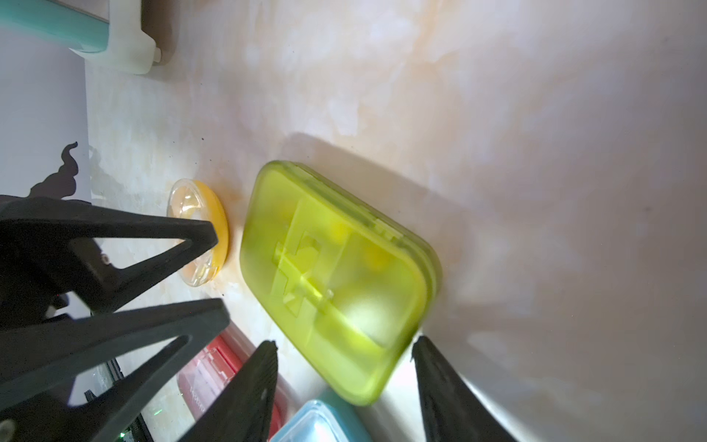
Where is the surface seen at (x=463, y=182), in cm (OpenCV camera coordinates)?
(4.3, -1.2, 9.2)

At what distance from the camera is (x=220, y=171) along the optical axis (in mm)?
188

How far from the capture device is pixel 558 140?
7.5 cm

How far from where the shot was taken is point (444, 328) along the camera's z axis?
0.329ft

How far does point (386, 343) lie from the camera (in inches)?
3.76

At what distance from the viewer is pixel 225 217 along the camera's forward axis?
0.183m

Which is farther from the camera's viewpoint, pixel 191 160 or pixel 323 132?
pixel 191 160

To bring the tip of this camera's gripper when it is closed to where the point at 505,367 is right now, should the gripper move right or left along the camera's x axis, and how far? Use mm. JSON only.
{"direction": "right", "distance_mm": 56}

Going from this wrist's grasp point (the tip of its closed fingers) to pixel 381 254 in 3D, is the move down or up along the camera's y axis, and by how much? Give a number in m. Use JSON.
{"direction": "up", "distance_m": 0.037}

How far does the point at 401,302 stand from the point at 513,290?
0.038 m

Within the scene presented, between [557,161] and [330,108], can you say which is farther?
[330,108]

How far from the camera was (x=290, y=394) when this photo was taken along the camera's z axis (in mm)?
159

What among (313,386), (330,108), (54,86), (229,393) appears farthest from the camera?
(54,86)

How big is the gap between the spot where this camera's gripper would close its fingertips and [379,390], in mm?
22

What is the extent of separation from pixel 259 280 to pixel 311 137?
0.078 m

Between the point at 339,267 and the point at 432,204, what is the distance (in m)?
0.045

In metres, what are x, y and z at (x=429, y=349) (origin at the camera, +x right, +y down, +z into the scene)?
(0.029, 0.044, 0.087)

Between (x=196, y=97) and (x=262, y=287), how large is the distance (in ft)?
0.527

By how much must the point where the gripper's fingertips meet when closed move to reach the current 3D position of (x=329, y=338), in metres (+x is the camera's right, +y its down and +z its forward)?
(-0.008, 0.000, 0.015)

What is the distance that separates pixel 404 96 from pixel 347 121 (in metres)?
0.029

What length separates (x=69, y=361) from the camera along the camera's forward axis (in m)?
0.080

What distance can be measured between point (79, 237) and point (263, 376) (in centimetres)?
12.7

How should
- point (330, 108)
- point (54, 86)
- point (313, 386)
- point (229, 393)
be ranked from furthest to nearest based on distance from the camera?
point (54, 86)
point (313, 386)
point (330, 108)
point (229, 393)

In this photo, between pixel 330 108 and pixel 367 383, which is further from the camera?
pixel 330 108

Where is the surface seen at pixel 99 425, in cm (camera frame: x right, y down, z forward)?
(-9.6, 7.5, 9.6)

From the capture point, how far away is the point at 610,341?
73 mm

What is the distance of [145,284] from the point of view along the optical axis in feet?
0.500
